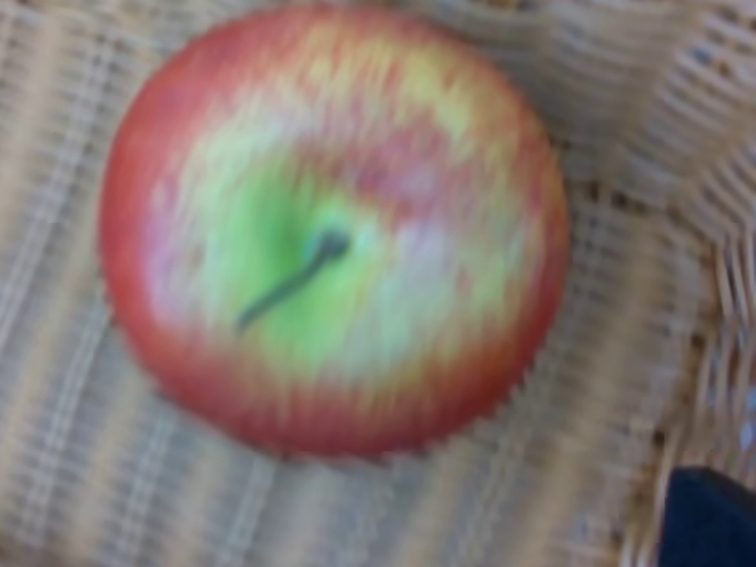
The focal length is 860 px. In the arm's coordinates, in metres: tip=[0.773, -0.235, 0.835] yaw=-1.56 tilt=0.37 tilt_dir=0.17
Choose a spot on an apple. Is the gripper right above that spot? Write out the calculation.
Apple: at (335, 213)
Spot straight below the gripper: (333, 488)
Error right in the image ≈ 0.001 m
Error up in the image ≈ 0.043 m
Image right, in the arm's axes = (cos(yaw), sin(yaw)) = (cos(-1.56), sin(-1.56)) = (0.011, -1.000)
Image up, in the arm's axes = (-sin(yaw), cos(yaw)) = (1.000, 0.011)
Move = error right × image right + error up × image up = 0.001 × (0.011, -1.000) + 0.043 × (1.000, 0.011) = (0.043, -0.001) m
Target = tip + move = (0.773, -0.235) + (0.043, -0.001) = (0.816, -0.236) m
Length of the move = √(0.043² + (-0.001)²) = 0.043 m
Lined up (within 0.02 m)? 0.043 ≥ 0.02, so no
